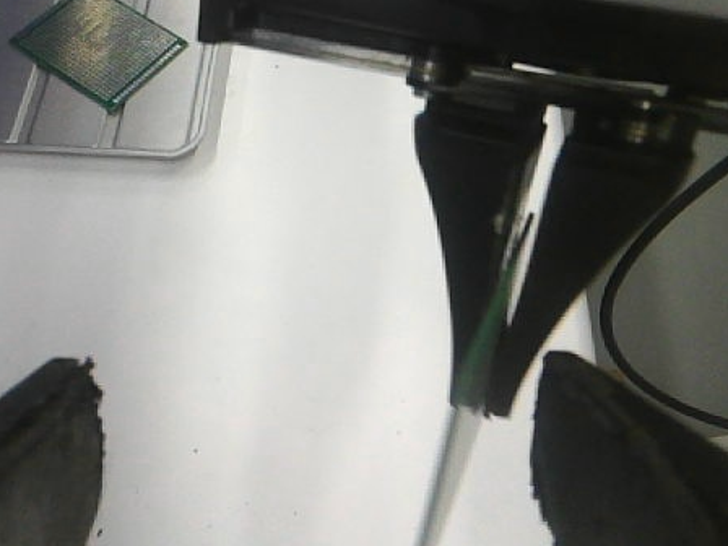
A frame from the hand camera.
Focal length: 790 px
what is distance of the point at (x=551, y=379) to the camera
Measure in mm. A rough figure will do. About 110 millimetres.
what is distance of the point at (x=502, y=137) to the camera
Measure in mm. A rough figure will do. About 154 millimetres.
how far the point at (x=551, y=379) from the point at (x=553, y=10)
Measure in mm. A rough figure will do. About 70 millimetres.
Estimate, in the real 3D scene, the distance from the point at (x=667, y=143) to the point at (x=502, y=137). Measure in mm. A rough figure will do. About 29 millimetres.
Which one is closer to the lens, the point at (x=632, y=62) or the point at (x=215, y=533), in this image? The point at (x=632, y=62).
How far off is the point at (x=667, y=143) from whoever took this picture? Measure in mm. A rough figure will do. About 146 millimetres.
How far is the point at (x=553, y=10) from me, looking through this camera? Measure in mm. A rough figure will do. About 144 millimetres.
